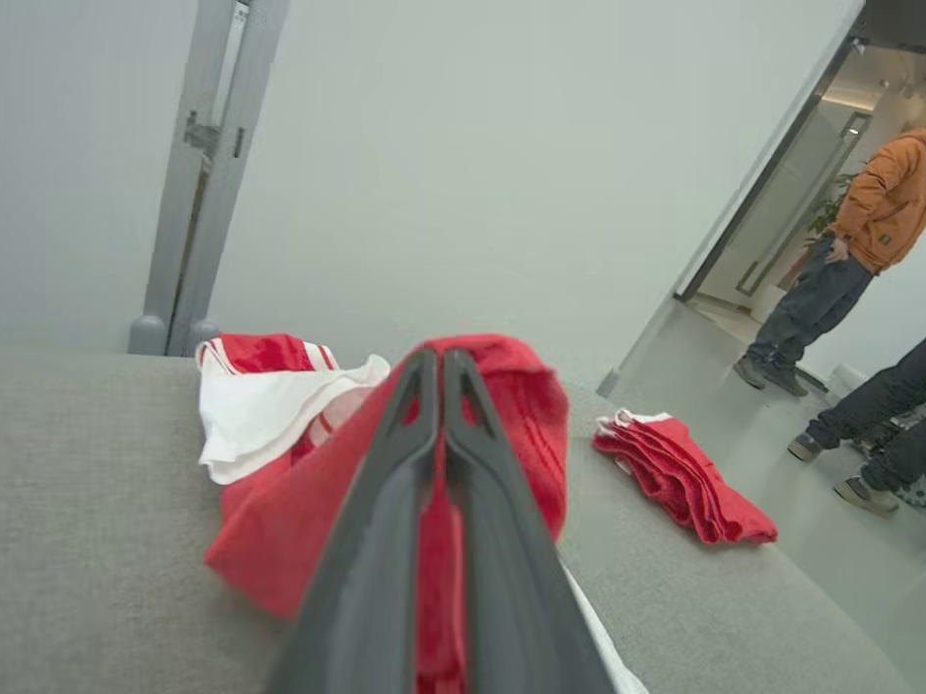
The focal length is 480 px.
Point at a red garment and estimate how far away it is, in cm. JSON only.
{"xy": [654, 450], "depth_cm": 45.0}
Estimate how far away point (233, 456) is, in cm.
25.8
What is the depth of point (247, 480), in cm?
25.1
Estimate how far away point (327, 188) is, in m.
0.644
